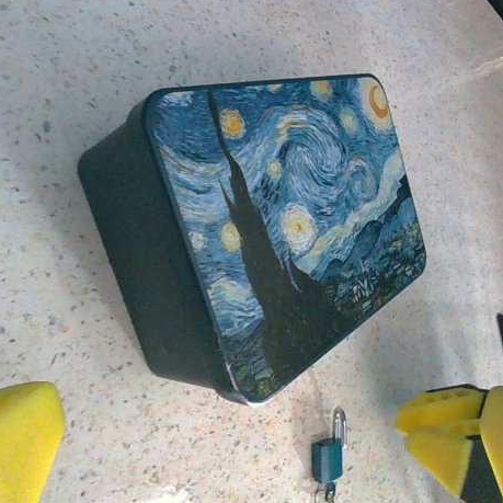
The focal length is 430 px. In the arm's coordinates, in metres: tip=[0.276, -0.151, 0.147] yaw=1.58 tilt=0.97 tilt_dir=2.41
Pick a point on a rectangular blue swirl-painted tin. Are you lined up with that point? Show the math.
Rectangular blue swirl-painted tin: at (251, 205)
Going straight down, the gripper lands at: (58, 364)
Error right in the image ≈ 0.047 m
Error up in the image ≈ 0.068 m
Image right, in the arm's axes = (cos(yaw), sin(yaw)) = (cos(1.58), sin(1.58)) = (-0.009, 1.000)
Image up, in the arm's axes = (-sin(yaw), cos(yaw)) = (-1.000, -0.009)
Move = error right × image right + error up × image up = 0.047 × (-0.009, 1.000) + 0.068 × (-1.000, -0.009) = (-0.068, 0.046) m
New position = tip + move = (0.276, -0.151) + (-0.068, 0.046) = (0.208, -0.105) m
Length of the move = √((-0.068)² + 0.046²) = 0.082 m
Lined up (within 0.02 m)? 0.082 ≥ 0.02, so no
